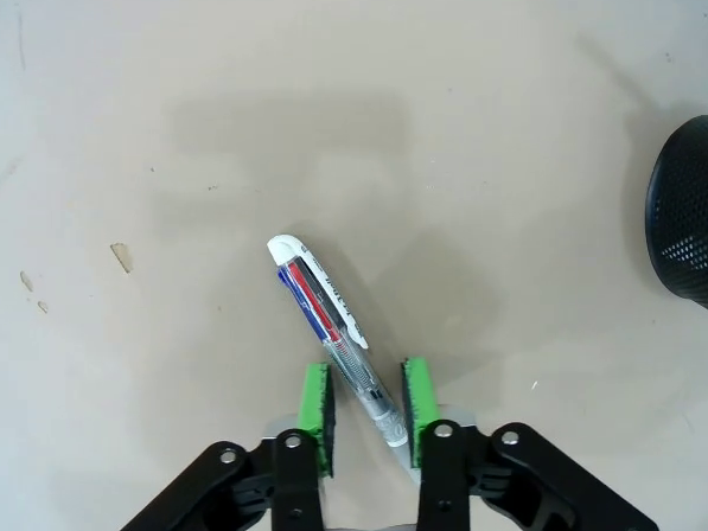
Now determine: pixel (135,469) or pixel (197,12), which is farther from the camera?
pixel (135,469)

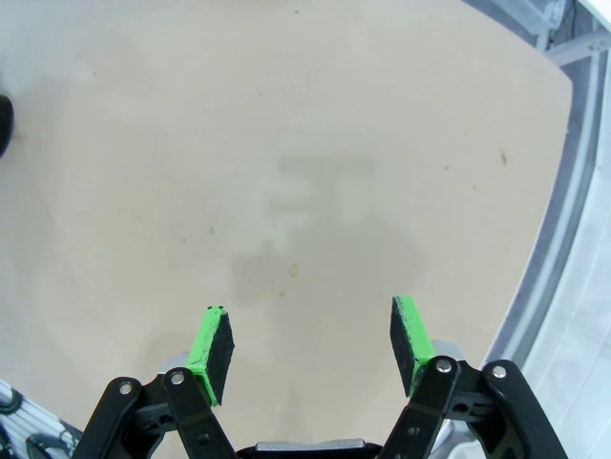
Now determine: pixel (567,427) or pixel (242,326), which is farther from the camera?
pixel (567,427)

